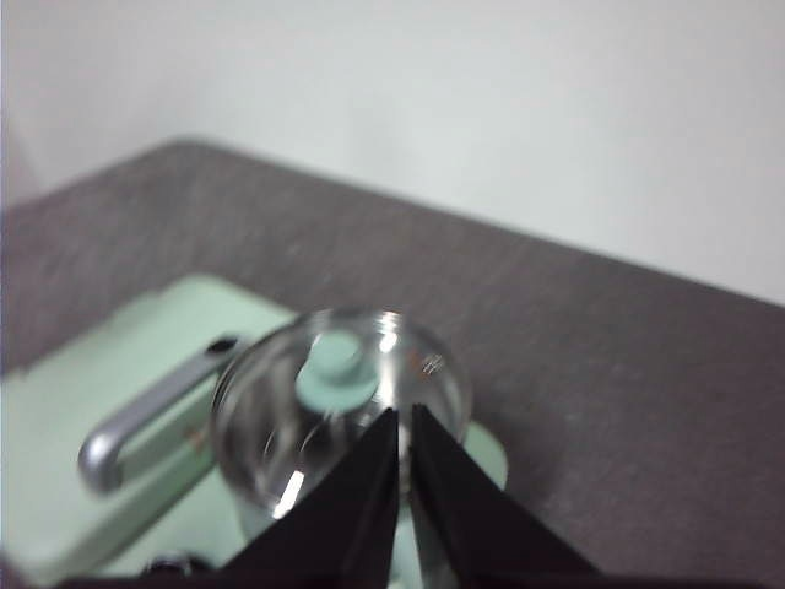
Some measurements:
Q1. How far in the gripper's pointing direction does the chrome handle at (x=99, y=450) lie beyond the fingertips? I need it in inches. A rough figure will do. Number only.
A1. 7

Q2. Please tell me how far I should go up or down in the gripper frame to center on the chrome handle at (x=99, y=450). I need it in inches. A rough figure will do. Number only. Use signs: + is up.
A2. -6

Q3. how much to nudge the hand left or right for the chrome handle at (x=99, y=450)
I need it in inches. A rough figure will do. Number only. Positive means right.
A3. -7

